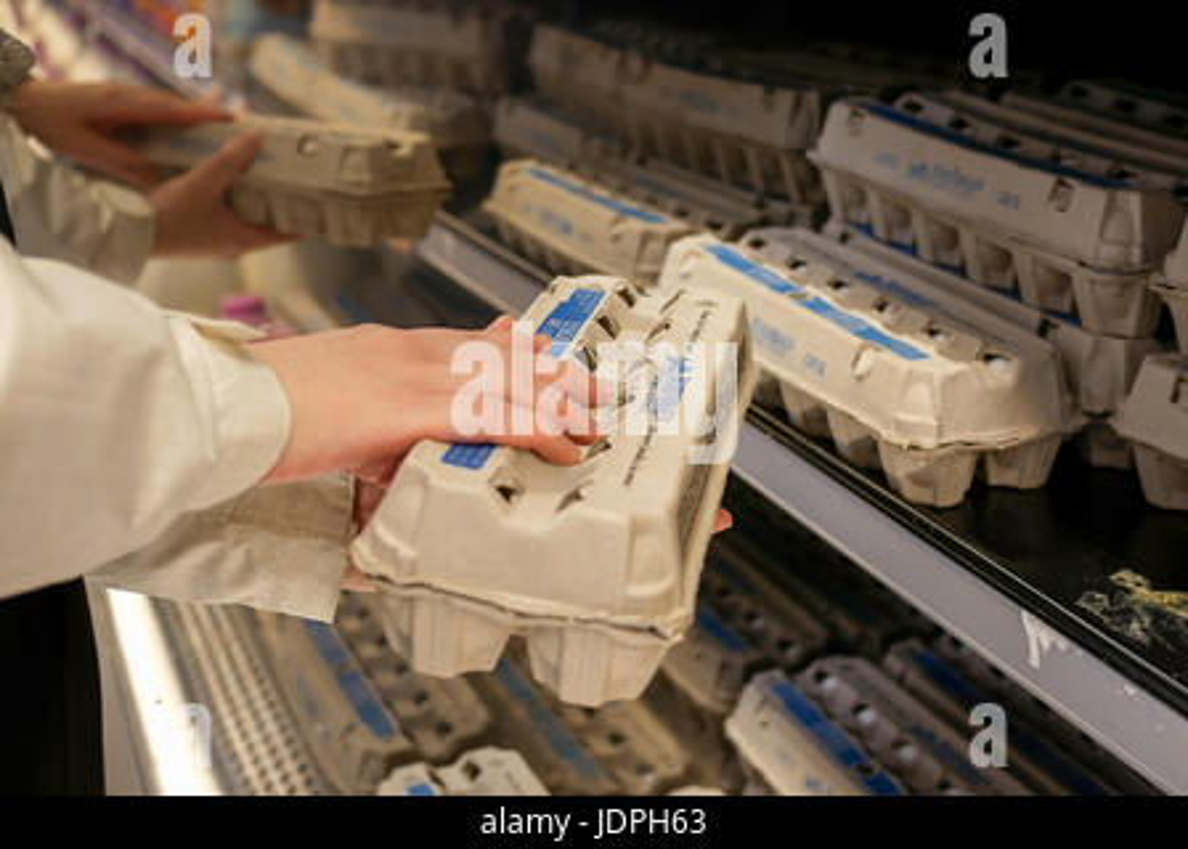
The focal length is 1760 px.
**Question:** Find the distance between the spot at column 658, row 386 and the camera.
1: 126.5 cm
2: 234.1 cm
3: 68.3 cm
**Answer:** 3

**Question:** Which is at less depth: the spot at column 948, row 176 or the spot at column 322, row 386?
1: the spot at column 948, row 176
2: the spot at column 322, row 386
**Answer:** 2

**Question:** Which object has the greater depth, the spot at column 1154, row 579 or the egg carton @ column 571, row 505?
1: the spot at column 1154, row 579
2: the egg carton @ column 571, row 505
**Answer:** 1

